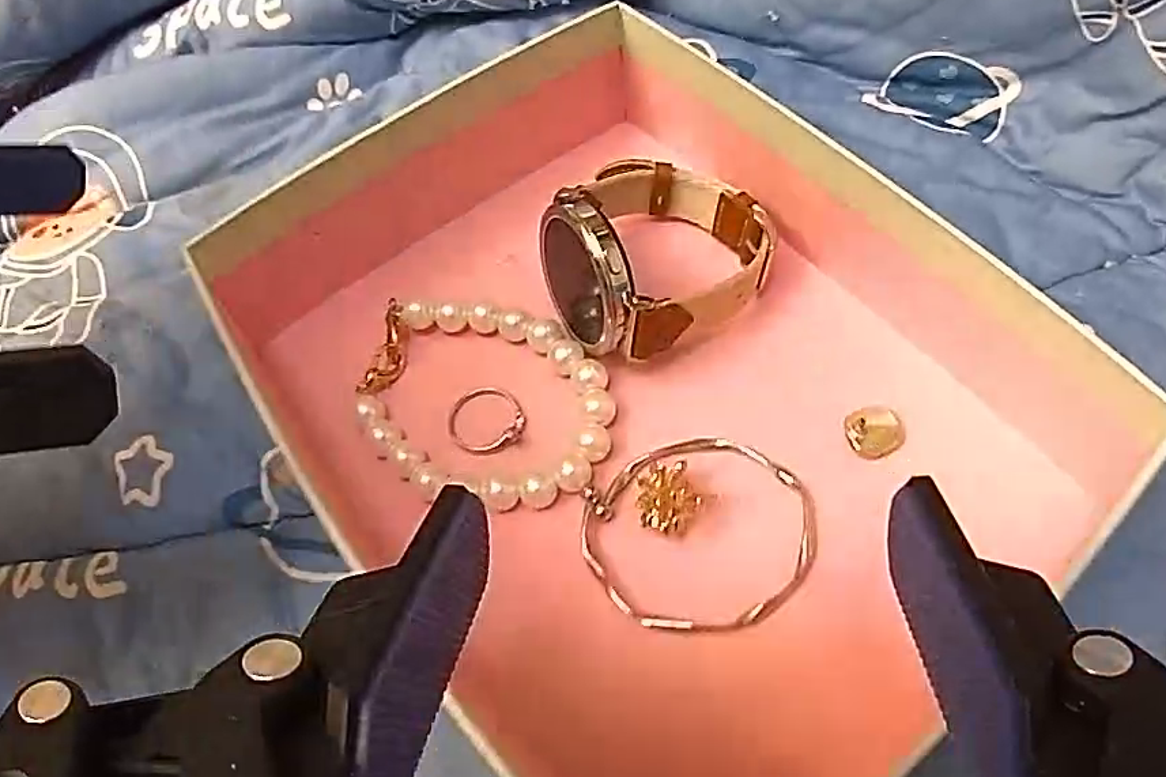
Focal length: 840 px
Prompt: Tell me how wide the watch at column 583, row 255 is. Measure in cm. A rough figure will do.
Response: 6 centimetres

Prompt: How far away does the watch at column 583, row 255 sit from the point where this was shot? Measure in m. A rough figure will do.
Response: 0.20 metres

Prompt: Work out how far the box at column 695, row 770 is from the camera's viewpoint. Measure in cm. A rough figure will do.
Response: 16 centimetres

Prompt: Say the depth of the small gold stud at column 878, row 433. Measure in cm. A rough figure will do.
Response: 21 centimetres

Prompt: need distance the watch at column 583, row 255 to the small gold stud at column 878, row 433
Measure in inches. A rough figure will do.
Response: 3 inches

